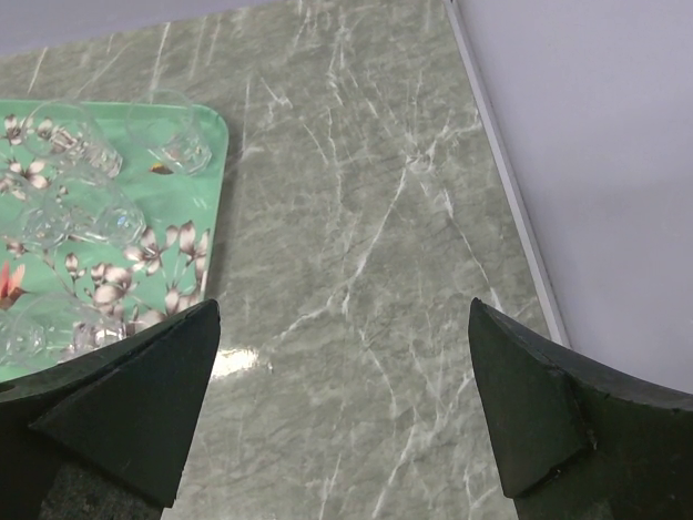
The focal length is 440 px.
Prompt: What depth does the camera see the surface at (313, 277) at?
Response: 42.8cm.

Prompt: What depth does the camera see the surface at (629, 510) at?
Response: 6.4cm.

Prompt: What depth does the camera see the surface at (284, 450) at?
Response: 38.8cm.

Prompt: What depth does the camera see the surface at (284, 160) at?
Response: 46.4cm.

